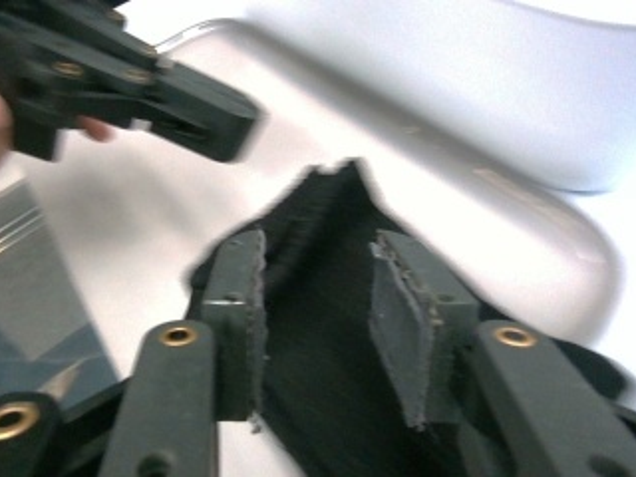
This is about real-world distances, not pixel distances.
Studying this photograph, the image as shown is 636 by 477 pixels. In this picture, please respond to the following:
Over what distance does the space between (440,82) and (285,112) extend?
0.089 meters

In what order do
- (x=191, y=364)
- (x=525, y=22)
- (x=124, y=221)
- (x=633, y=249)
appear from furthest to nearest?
(x=124, y=221) → (x=633, y=249) → (x=525, y=22) → (x=191, y=364)

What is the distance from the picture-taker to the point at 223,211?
0.208 meters

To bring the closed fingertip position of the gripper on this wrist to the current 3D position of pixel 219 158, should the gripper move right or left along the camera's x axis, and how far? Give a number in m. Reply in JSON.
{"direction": "left", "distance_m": 0.038}

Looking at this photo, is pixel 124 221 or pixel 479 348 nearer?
pixel 479 348

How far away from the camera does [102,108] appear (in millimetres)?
136

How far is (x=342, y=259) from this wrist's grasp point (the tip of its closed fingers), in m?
0.064

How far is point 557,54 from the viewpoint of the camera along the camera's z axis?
14.7 cm

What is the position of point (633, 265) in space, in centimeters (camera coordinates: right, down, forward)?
(11.5, 1.0, 16.9)

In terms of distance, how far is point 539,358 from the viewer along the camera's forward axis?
0.214 ft

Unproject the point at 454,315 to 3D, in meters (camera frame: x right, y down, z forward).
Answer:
(0.023, 0.013, 0.075)

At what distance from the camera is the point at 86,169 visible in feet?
0.788

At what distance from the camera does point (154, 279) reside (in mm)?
190

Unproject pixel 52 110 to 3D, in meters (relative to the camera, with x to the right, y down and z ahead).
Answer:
(-0.083, -0.040, 0.128)

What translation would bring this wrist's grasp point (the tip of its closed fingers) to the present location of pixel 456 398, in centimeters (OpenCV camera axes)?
(2.5, 2.2, -3.5)

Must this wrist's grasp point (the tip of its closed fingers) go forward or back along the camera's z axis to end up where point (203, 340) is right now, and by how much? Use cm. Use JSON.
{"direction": "back", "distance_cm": 4.6}

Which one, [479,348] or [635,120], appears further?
[635,120]

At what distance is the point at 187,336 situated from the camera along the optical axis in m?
0.067

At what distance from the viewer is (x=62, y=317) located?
0.182 metres

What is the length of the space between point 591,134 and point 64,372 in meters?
0.219

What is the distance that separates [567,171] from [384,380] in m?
0.113

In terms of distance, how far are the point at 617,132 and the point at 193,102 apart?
0.486 feet

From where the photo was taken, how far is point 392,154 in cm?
21.6

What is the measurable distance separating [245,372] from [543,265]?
5.45 inches

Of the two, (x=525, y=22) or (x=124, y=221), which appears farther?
(x=124, y=221)

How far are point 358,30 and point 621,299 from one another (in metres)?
0.161

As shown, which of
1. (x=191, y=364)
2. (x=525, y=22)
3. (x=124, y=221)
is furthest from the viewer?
(x=124, y=221)
